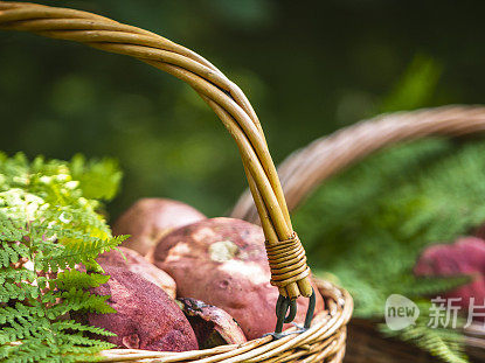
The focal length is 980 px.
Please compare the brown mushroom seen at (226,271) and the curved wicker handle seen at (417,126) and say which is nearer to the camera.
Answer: The brown mushroom
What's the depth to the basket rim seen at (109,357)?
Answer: 56.9 centimeters
